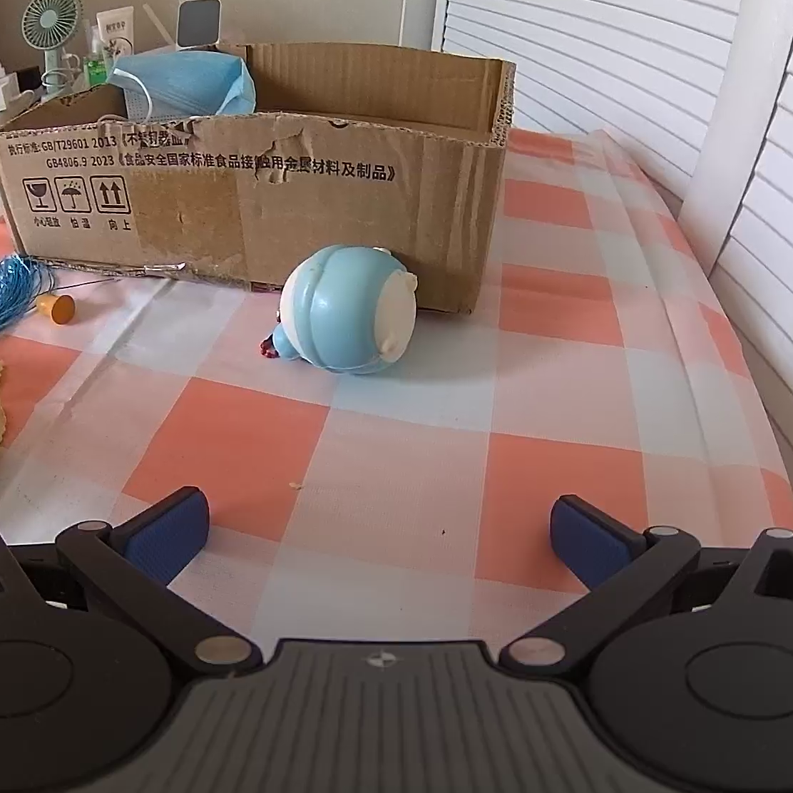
The z-distance from the camera to the blue face mask is 303 millimeters.
The span of the round blue-and-white toy from edge to edge is 47 millimeters.
Of the blue tassel and the round blue-and-white toy, the one farther from the camera is the blue tassel.
Measured from the camera, the cardboard box is 195 millimeters away.
As the crow flies, the round blue-and-white toy at (350, 320) to the cardboard box at (257, 199) is 68 millimeters.
